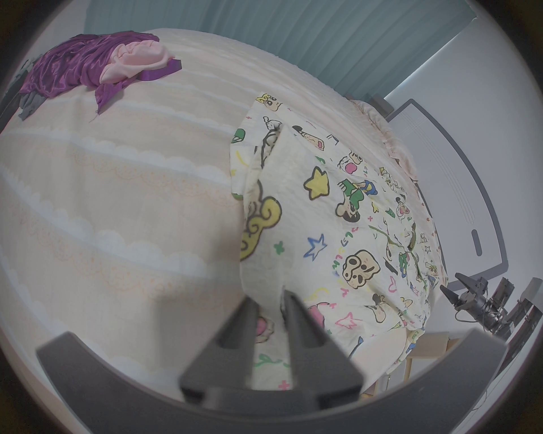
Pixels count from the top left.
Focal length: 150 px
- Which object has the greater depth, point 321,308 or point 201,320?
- point 321,308
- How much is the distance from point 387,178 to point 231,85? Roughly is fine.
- 42 centimetres
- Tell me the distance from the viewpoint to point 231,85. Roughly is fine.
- 21 centimetres
